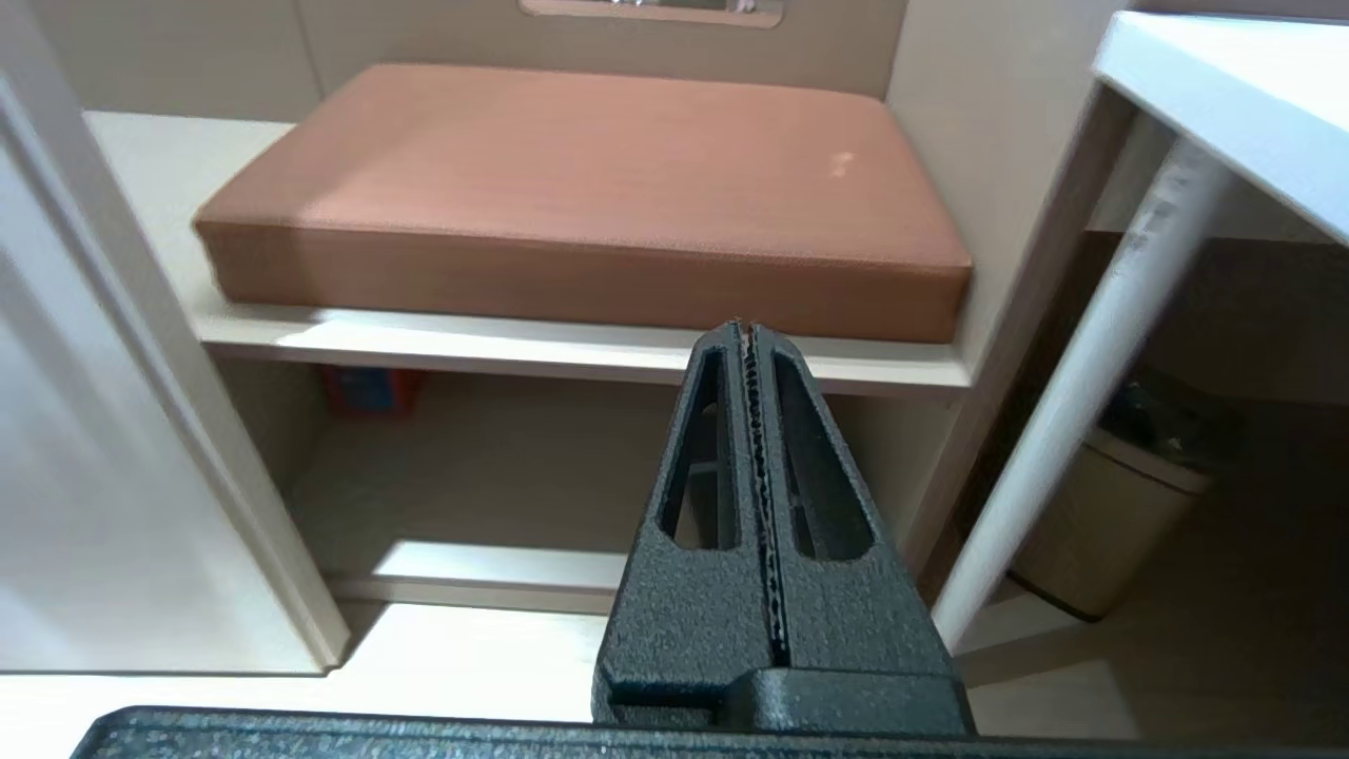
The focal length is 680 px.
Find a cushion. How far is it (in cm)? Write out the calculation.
Location: (591, 178)
Edge pixels: (233, 177), (951, 219)
Size in the image = √((951 − 233)² + (219 − 177)²) = 719 px
Actual size ≈ 67.6 cm
Depth = focal length × actual size / size in the image = 680 × 67.6 / 719 = 63.9 cm
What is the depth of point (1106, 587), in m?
0.856
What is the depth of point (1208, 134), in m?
0.337
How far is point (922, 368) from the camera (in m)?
0.614
